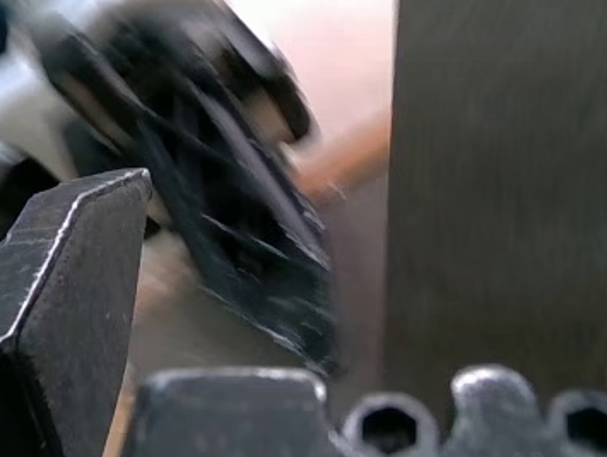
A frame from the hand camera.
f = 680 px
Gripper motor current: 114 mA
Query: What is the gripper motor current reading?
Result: 114 mA
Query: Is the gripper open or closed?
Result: It looks open
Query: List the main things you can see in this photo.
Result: Grey gripper parts, a blurry black mechanical-looking object, a flat dark grey surface
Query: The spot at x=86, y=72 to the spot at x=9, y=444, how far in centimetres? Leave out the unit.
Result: 11
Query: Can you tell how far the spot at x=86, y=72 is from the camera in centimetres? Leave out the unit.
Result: 16
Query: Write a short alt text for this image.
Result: Close-up of gripper parts with a blurred black object behind
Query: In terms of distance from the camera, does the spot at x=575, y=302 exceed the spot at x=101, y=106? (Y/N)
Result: N
